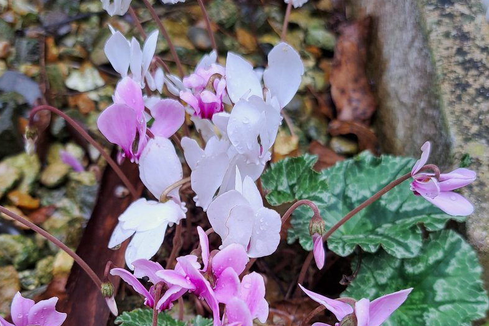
(1) How far apart, point to point, are the spot at (333, 149) and the white cyclamen flower at (150, 211)? Use cm.
Solution: 16.5 centimetres.
(2) How far does the camera sit from the white cyclamen flower at (150, 211)? Use cm.
Solution: 24.5 centimetres.
(3) Which one is deeper in the image, the green foliage at (376, 217) or the spot at (162, 154)?
Solution: The green foliage at (376, 217).
(4) Estimate depth: the spot at (236, 68). Use cm.
Solution: 24.4 centimetres.
(5) camera to the spot at (20, 88) distance pls
Use cm.
Solution: 38.9 centimetres.
(6) How much distance separates the camera from the spot at (333, 149)? Use cm.
Solution: 38.6 centimetres.
(7) Q: distance between the spot at (20, 88) and the green foliage at (376, 217)? Use cm.
Solution: 18.2 centimetres.
